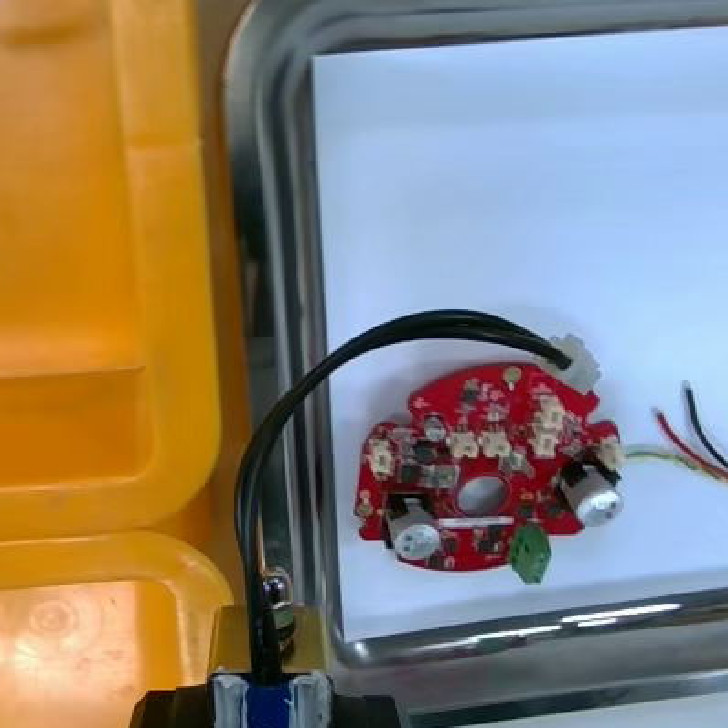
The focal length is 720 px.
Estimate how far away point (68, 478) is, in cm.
17.7
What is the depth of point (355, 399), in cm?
24.6
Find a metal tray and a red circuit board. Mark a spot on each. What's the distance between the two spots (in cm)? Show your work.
Metal tray: at (269, 116), depth: about 19.6 cm
Red circuit board: at (522, 428), depth: about 24.1 cm
Offset in the image plane: about 12.2 cm
Depth offset = 24.1 - 19.6 = 4.5 cm
Distance = sqrt(offset in the image plane^2 + depth offset^2) = sqrt(12.2^2 + 4.5^2) = 13.0 cm
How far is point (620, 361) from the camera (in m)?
0.25
